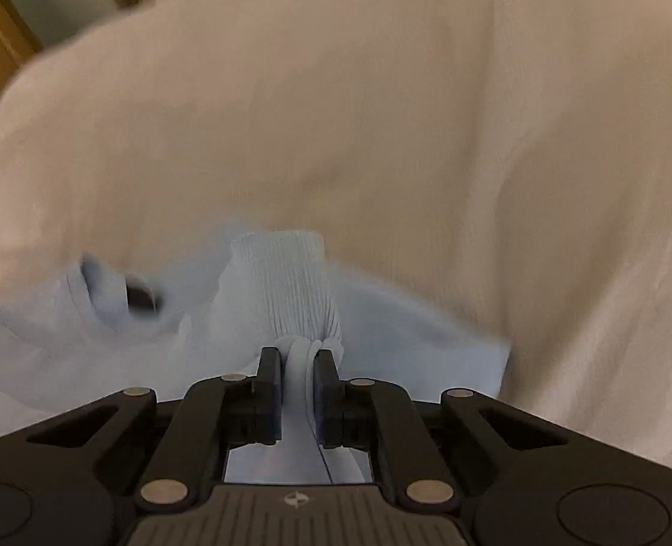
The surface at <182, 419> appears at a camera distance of 0.077 m.
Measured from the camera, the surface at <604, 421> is 0.156 m away.
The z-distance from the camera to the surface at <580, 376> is 0.165 m.
